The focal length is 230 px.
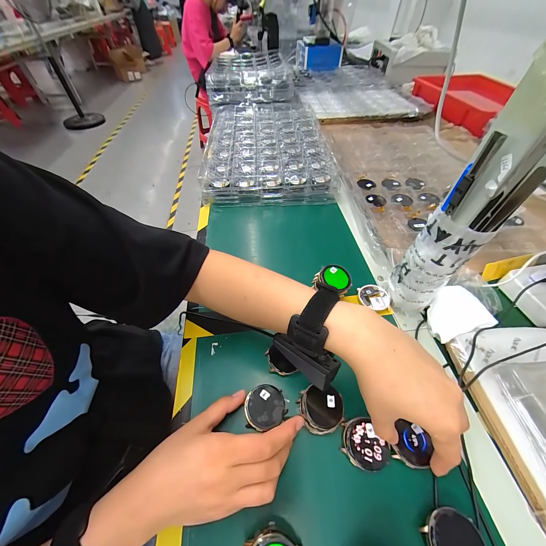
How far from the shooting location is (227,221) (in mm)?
541

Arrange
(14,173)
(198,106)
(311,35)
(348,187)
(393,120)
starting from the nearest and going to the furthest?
(14,173)
(348,187)
(393,120)
(311,35)
(198,106)

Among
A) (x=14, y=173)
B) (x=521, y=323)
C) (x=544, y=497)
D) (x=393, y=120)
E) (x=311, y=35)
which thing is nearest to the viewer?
(x=14, y=173)

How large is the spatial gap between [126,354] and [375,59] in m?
1.480

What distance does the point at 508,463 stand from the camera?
0.233 meters

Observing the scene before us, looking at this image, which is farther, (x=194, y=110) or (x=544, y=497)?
(x=194, y=110)

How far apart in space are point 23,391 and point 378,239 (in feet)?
1.605

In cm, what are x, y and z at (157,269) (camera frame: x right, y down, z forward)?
(-11.2, -0.3, 22.7)

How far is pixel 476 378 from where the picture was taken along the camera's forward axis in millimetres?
271

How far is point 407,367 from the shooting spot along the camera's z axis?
6.99 inches

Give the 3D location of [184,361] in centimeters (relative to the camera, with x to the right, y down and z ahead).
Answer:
(-11.4, 11.5, 30.3)

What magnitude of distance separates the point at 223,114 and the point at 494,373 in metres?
0.867

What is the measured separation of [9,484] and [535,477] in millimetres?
500

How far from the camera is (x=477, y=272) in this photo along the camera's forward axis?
0.383 m

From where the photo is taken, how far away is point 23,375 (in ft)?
0.701

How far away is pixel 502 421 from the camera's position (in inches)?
9.74

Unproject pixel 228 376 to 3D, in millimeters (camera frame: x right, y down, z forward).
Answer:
(-58, 135, 303)

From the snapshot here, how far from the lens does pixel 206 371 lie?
30.1cm

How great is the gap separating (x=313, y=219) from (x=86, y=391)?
49.0 centimetres

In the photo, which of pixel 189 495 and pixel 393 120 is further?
pixel 393 120

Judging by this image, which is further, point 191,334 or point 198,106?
point 198,106

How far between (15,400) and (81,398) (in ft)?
0.289

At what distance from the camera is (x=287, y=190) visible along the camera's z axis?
1.641 feet
